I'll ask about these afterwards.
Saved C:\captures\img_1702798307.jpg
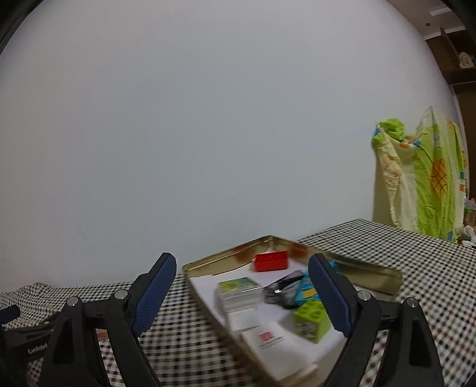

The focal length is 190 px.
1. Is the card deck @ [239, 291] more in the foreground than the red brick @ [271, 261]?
Yes.
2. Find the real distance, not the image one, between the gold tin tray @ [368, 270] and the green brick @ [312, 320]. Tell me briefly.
My estimate is 11.3 cm.
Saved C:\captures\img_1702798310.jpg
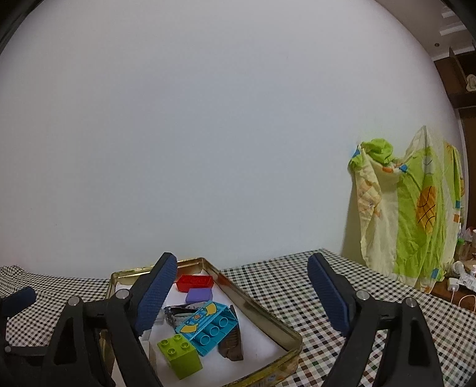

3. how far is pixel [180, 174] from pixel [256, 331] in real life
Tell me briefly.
Around 31.5 cm, point to point.
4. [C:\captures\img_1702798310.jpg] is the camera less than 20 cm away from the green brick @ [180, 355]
Yes.
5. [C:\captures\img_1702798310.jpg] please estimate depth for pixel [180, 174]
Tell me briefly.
I'd say 37.7 cm.
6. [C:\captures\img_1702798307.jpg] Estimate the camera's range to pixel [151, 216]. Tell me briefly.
I'd say 36.2 cm.
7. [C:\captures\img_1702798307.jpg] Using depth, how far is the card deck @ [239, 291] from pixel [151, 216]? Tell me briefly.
Just about 24.7 cm.
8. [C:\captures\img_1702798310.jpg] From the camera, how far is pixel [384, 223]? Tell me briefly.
Estimated at 42.4 cm.
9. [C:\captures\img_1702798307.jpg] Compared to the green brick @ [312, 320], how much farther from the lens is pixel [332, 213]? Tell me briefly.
Depth difference is 34.0 cm.
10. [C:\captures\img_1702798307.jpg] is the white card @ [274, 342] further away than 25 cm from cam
No.
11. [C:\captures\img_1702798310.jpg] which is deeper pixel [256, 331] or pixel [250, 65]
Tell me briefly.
That's pixel [250, 65].
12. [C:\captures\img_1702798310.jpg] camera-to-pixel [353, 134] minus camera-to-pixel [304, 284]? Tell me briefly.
Something like 16.7 cm.
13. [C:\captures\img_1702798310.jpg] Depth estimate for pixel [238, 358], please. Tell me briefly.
It's roughly 14.2 cm from the lens.
